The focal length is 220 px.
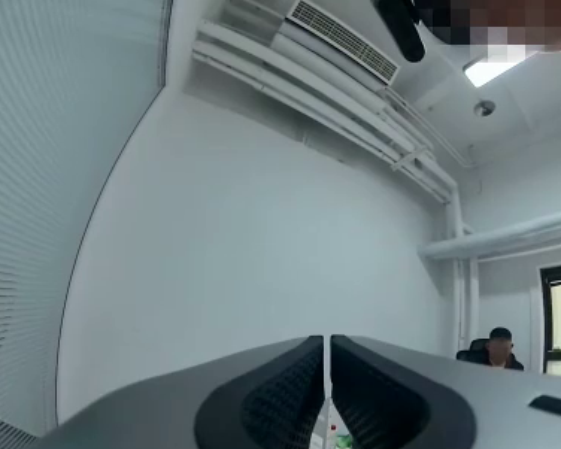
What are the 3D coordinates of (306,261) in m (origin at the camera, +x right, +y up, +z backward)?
(0.181, -0.266, -1.579)

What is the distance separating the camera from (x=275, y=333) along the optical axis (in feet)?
4.435

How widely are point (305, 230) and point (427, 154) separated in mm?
1408

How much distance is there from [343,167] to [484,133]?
5.603ft

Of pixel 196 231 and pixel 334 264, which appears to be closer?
pixel 196 231

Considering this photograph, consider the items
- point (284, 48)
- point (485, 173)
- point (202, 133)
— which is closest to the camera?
point (284, 48)

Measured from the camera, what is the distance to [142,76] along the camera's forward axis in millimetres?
944

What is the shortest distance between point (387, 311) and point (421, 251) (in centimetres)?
84.7

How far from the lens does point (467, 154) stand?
6.762 feet

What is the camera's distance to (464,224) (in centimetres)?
175.6

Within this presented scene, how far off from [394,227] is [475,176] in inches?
46.87

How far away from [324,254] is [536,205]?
2099 mm

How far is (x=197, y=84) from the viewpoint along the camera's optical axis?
1631 millimetres

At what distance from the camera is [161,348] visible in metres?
1.095

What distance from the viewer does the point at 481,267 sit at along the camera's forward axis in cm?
174.3

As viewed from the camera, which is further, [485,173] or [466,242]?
[485,173]

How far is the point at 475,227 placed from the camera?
1.789m

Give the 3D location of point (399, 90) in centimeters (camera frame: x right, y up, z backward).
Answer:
(111.8, 136.1, -183.9)

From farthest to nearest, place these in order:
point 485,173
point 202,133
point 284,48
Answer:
point 485,173 → point 202,133 → point 284,48

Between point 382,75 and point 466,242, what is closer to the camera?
point 382,75

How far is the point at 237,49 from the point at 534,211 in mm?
2861

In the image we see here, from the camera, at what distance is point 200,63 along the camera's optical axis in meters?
1.594

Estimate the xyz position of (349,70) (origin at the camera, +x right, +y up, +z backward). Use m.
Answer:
(0.449, 1.103, -1.371)
